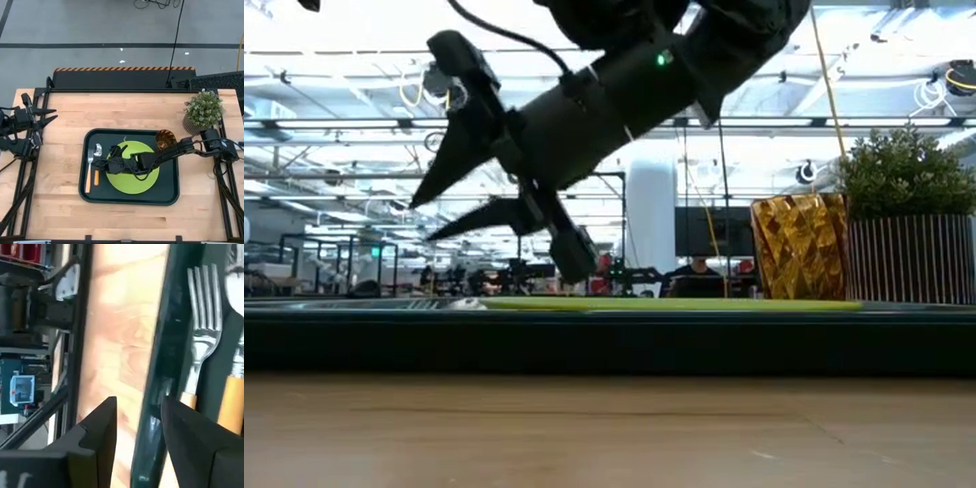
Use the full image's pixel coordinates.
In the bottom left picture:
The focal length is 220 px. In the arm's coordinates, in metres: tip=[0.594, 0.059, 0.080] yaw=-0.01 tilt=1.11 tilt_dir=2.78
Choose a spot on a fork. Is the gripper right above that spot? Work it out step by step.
Fork: pixel (202, 325)
Where the gripper would land: (223, 394)
Offset right in the image ≈ -0.020 m
Offset up in the image ≈ 0.047 m
Image right, in the arm's axes = (cos(yaw), sin(yaw)) = (cos(-0.01), sin(-0.01)) = (1.000, -0.010)
Image up, in the arm's axes = (-sin(yaw), cos(yaw)) = (0.010, 1.000)
Move = offset right · image right + offset up · image up = -0.020 · (1.000, -0.010) + 0.047 · (0.010, 1.000) = (-0.020, 0.047) m
Target = tip + move = (0.594, 0.059) + (-0.020, 0.047) = (0.574, 0.106) m
Length of the move = √((-0.020)² + 0.047²) = 0.051 m
Lined up (within 0.02 m)? 0.051 ≥ 0.02, so no
